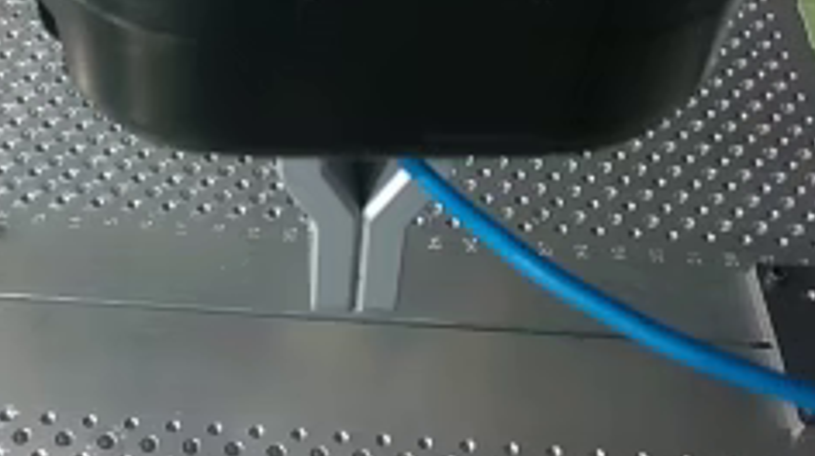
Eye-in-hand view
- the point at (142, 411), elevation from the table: 0.0 centimetres
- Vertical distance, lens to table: 44.0 centimetres
